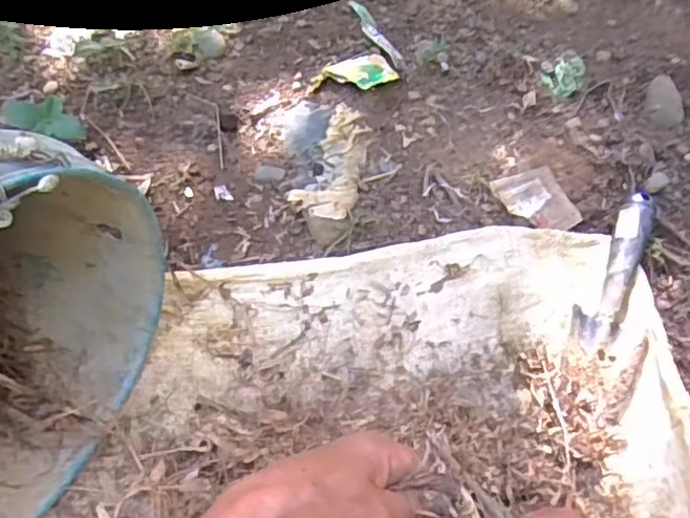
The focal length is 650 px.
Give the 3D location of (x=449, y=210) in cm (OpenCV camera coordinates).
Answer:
(10.4, -4.9, 64.5)

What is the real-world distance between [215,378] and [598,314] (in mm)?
348

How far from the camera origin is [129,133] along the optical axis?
676 millimetres

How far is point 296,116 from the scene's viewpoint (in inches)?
27.21

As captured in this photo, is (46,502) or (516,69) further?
(516,69)

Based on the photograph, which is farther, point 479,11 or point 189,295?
point 479,11

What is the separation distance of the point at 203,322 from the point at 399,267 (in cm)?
18.4

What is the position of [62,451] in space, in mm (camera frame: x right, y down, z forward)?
(-226, 154, 516)

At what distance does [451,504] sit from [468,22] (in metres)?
0.593

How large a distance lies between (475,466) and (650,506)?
15.2 cm

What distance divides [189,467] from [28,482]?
0.120 meters

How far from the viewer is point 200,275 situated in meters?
0.587

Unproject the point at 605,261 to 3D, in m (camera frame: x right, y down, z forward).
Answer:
(0.248, 0.002, 0.614)

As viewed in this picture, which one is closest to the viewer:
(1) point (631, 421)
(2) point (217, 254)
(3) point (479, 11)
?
(1) point (631, 421)

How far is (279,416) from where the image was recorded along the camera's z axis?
551 millimetres

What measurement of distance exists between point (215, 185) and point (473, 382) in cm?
31.5

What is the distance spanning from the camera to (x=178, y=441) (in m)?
0.534

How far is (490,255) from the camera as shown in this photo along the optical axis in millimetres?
595

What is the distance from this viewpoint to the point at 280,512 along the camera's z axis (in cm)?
29.1

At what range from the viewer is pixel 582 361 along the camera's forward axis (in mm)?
573

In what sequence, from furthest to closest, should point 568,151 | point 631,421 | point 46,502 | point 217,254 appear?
point 568,151, point 217,254, point 631,421, point 46,502

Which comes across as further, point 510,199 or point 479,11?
point 479,11

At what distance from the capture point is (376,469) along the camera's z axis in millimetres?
340
